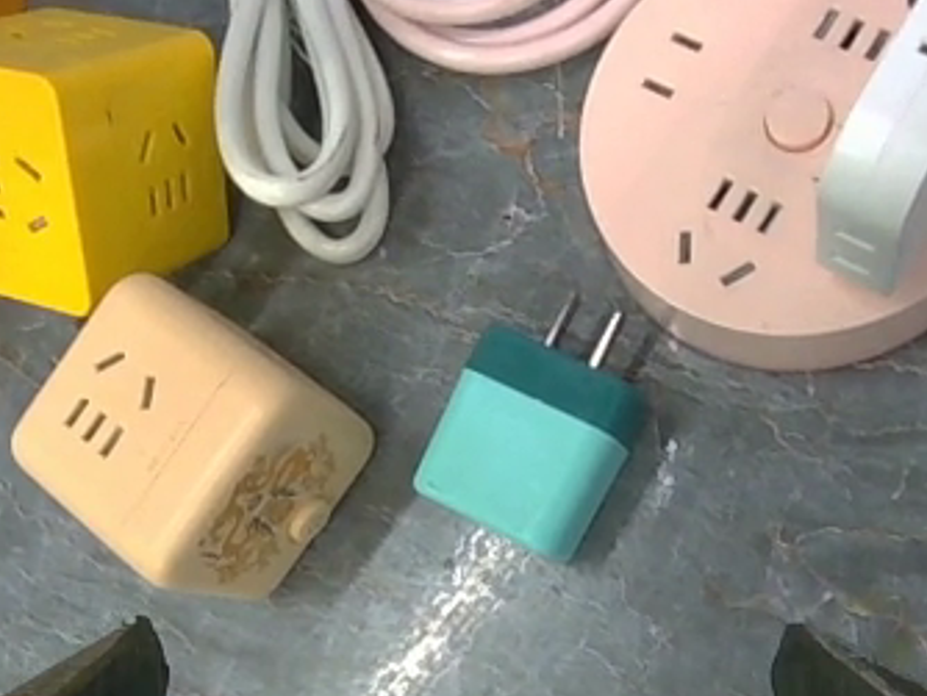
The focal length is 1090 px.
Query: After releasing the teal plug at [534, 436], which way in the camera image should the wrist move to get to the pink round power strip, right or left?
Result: right
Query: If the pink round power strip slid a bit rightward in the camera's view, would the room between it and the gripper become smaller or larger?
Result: larger
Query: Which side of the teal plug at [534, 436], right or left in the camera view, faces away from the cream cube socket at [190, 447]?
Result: right
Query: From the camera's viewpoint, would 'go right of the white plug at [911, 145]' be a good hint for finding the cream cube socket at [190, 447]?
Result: no
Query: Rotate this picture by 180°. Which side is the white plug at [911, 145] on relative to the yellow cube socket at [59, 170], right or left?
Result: left
